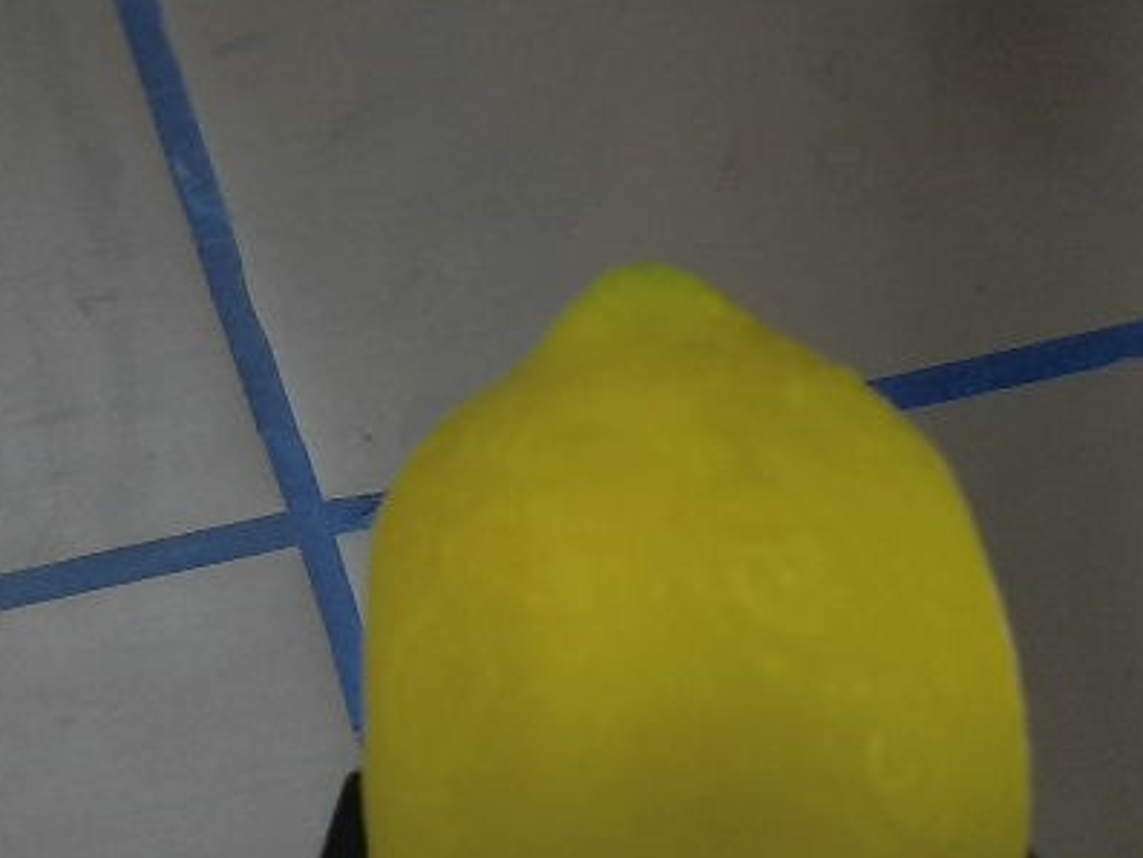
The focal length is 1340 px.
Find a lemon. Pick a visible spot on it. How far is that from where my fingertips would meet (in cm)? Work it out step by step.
Where the fingertips would meet: pixel (660, 836), depth ≈ 16.0 cm
Lemon: pixel (701, 755), depth ≈ 11.2 cm
Ahead = object depth - fingertip depth = 11.2 - 16.0 = -4.8 cm
Right of the fingertips ≈ 0.0 cm
Down from the fingertips ≈ -2.4 cm
Straight-line distance = √(ahead² + right² + down²) = √((-4.8)² + 0.0² + (-2.4)²) = 5.4 cm
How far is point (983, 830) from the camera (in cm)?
11.8
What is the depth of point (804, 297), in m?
0.327
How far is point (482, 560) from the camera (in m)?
0.119
